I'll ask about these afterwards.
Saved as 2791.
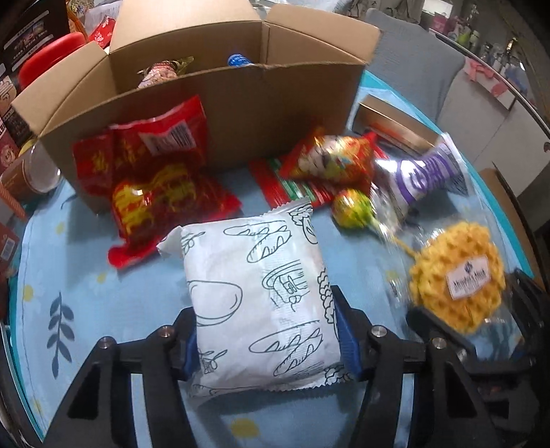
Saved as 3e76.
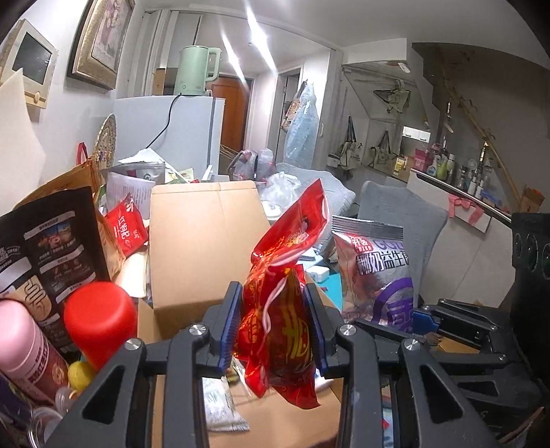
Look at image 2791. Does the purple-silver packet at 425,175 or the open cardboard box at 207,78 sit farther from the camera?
The purple-silver packet.
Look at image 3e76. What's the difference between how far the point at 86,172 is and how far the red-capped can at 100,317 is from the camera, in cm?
4.5 cm.
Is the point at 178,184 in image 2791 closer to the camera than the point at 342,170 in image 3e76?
Yep.
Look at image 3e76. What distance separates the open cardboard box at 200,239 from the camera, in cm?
35.3 cm.
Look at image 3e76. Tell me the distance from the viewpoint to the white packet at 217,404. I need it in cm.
19.2 cm.
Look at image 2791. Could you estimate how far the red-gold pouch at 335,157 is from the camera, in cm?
13.0 cm.
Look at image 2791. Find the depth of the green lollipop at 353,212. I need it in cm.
13.3 cm.
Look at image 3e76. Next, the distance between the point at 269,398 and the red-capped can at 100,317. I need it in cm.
24.7 cm.
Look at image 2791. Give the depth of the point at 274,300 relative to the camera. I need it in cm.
7.8 cm.
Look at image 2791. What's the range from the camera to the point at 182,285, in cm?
11.9 cm.
